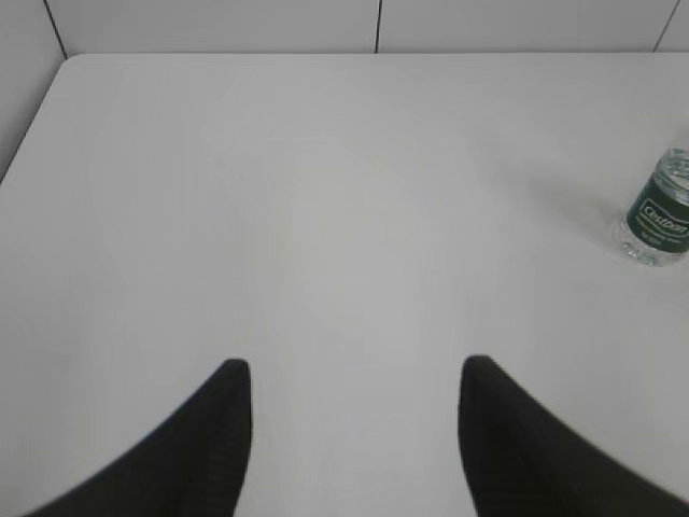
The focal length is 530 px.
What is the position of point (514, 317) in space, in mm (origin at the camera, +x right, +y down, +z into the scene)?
(131, 59, 410)

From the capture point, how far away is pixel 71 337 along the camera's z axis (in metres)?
0.38

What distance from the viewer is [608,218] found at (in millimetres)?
490

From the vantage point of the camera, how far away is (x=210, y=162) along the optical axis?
522mm

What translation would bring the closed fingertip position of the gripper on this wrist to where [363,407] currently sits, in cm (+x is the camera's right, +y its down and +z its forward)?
(1.0, 7.6, 23.5)

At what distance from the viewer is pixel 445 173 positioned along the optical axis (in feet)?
1.72

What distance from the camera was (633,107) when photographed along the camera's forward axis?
0.62 m

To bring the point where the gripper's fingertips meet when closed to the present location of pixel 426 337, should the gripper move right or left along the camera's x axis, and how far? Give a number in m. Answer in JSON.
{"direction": "right", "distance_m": 0.059}

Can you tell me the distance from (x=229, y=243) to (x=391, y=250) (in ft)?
0.45

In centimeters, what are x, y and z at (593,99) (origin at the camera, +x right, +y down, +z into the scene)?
(29.3, -16.6, 62.8)

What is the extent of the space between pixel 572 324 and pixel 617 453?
0.10m

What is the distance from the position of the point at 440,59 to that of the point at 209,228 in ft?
1.29

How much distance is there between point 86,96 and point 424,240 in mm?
408

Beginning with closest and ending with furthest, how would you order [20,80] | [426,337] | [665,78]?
[426,337], [20,80], [665,78]

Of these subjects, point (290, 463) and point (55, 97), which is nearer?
point (290, 463)

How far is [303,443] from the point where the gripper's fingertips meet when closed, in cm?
23.8

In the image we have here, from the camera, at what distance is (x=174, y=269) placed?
428 mm

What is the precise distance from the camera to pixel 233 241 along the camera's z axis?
1.482 feet

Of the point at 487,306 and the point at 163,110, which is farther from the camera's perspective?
the point at 163,110

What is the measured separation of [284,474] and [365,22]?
1.776 feet

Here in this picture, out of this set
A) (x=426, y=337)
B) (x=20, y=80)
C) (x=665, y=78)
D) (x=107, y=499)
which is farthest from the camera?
(x=665, y=78)

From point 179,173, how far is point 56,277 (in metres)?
0.14

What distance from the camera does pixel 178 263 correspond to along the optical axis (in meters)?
0.43

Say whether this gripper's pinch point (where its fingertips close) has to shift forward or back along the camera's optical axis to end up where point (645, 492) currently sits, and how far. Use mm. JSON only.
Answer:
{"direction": "back", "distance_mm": 50}

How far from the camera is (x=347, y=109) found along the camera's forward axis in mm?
595

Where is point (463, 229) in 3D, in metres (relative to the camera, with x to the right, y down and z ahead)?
(0.106, -0.010, 0.472)

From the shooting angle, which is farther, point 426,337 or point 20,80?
point 20,80
